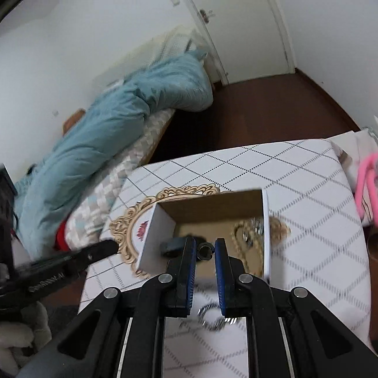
The picture puts the spot at (76, 170) at a depth of 19.0 in.
The picture puts the spot at (268, 181) at a depth of 12.3 in.
The picture puts the spot at (172, 166) at a depth of 18.7 in.
The picture puts the spot at (265, 298) at a depth of 2.3 in.
The picture puts the spot at (167, 194) at a depth of 16.3 in.
The picture puts the spot at (138, 157) at a depth of 25.2 in.
The Euclidean distance from the spot at (167, 194) to the spot at (138, 157) measures 11.6 in.
